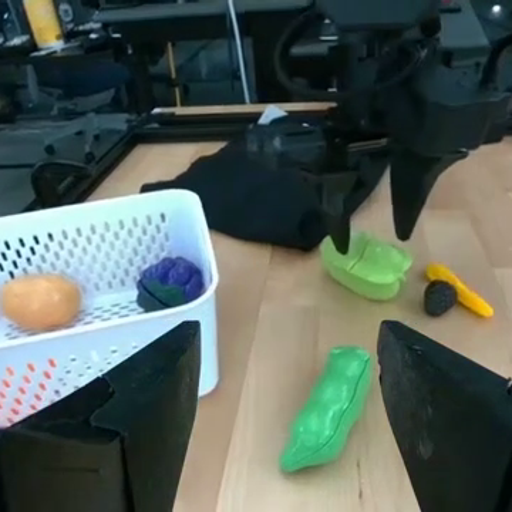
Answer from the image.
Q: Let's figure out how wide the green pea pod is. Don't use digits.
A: One inch.
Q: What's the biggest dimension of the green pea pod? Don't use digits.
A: Three inches.
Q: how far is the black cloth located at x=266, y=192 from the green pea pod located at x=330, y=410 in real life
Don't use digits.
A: Eleven inches.
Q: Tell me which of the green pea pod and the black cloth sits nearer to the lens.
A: The green pea pod.
